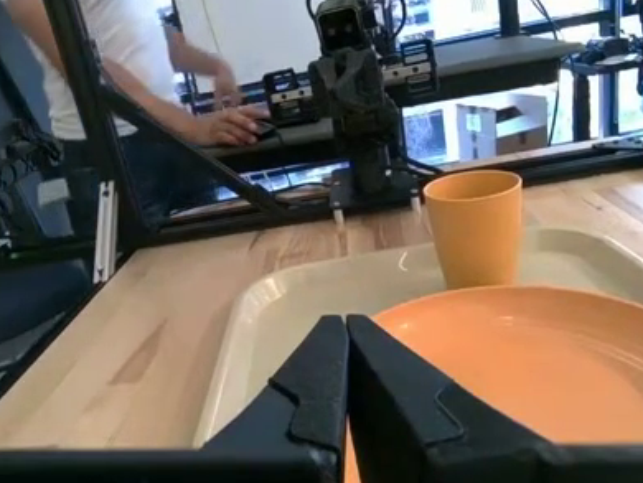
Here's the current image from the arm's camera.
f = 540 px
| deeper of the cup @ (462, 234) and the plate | cup |
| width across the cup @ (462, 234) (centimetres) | 7.3 |
